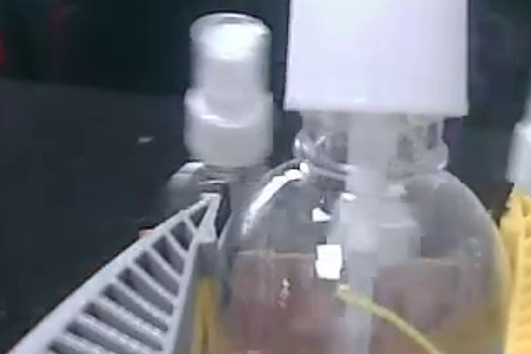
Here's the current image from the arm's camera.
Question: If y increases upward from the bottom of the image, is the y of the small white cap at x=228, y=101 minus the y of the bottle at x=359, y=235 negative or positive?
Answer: Positive.

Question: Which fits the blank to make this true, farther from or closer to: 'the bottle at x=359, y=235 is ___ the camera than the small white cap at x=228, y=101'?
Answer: Closer to.

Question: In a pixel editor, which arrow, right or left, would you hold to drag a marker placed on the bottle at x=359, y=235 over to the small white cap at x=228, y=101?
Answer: Left.

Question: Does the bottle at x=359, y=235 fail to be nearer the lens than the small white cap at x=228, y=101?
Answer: No.

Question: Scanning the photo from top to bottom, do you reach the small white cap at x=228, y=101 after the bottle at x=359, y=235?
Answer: No.

